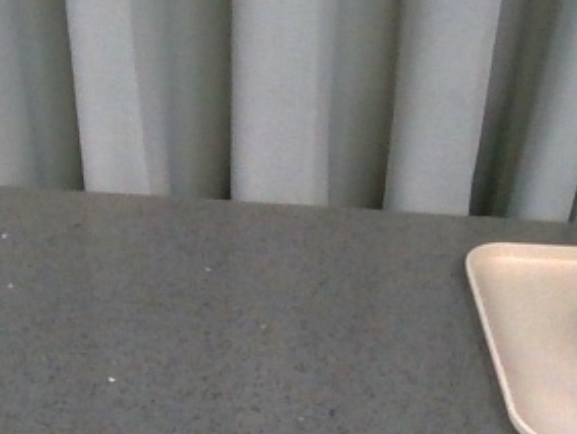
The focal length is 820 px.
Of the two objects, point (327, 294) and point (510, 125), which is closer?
point (327, 294)

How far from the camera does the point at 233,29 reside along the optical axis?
2.065ft

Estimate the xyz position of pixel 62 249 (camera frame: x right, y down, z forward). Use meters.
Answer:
(-0.173, 0.025, 0.610)

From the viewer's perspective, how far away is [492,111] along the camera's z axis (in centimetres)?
67.2

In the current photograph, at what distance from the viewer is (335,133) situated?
2.210ft

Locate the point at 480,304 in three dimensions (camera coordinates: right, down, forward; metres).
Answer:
(0.127, 0.059, 0.553)

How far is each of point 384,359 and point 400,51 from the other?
0.26 m

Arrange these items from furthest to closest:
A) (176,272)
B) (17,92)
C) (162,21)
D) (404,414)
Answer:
(17,92) > (162,21) > (176,272) > (404,414)

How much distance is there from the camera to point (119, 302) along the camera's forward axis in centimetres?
54.9

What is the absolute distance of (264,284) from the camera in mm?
577

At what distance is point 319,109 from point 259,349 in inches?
8.70

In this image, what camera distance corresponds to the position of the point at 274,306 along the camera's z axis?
0.55 metres

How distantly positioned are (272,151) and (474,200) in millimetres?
182

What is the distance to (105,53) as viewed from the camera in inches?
24.66

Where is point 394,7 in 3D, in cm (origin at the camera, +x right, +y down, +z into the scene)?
(7.9, -15.7, 63.4)

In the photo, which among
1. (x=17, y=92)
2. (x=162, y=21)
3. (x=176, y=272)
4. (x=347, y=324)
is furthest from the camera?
(x=17, y=92)

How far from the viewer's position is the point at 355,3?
625 mm

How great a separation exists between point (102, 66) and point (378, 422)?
35.1 cm

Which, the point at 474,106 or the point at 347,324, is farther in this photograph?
the point at 474,106

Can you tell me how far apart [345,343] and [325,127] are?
0.682ft

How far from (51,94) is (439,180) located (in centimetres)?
33.1

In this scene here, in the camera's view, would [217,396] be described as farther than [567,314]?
No

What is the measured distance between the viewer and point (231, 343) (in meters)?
0.51
